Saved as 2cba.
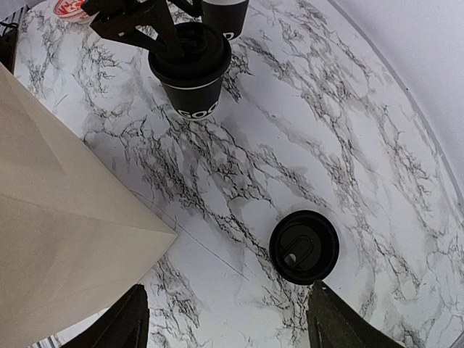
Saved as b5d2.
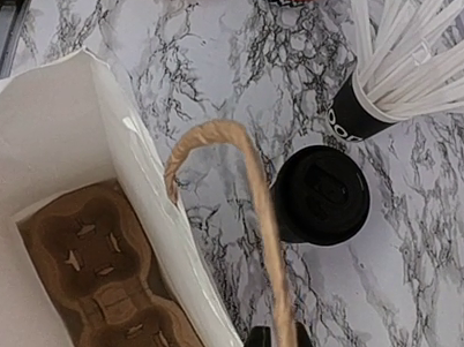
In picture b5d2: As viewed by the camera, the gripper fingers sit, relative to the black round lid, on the left.
